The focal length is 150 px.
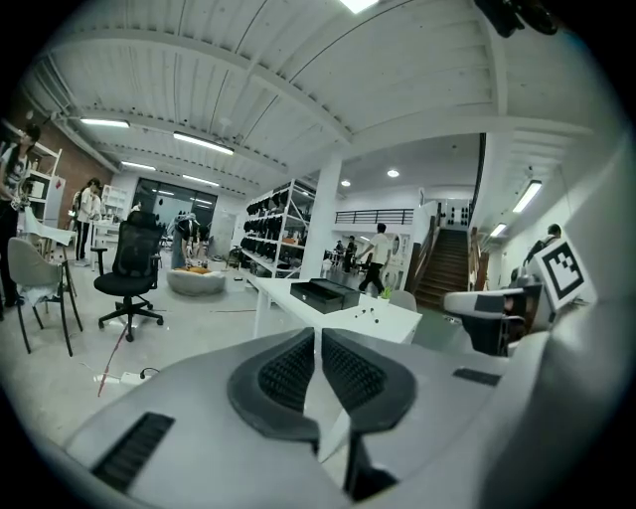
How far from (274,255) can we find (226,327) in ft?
3.85

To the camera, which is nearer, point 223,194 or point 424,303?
point 424,303

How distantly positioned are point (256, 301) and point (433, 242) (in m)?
5.93

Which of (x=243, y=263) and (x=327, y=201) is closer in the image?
(x=327, y=201)

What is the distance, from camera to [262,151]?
2.91 metres

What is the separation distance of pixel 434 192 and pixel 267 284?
926.6 cm

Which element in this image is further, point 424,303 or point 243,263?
point 243,263

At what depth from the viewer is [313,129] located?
2091 millimetres

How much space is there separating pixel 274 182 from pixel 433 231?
572.8 centimetres

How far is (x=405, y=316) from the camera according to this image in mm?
666

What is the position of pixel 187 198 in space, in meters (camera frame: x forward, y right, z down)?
(4.294, -4.760, -2.066)

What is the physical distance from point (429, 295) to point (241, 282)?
4450mm

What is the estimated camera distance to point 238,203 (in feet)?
17.01

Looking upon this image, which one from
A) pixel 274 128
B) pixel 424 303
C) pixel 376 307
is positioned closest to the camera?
pixel 376 307

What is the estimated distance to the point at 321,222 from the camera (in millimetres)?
2376

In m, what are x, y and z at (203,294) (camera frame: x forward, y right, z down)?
(1.984, -1.789, 0.631)

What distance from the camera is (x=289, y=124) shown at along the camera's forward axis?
6.661 feet

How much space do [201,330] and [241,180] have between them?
5.03m

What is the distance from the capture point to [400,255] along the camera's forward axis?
3.65 m

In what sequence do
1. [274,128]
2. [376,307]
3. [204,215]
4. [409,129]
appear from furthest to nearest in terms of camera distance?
[204,215] → [274,128] → [409,129] → [376,307]

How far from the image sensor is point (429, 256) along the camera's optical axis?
14.183ft

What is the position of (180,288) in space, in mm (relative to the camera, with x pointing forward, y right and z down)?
(1729, -2015, 504)

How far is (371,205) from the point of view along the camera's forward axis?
8088 mm
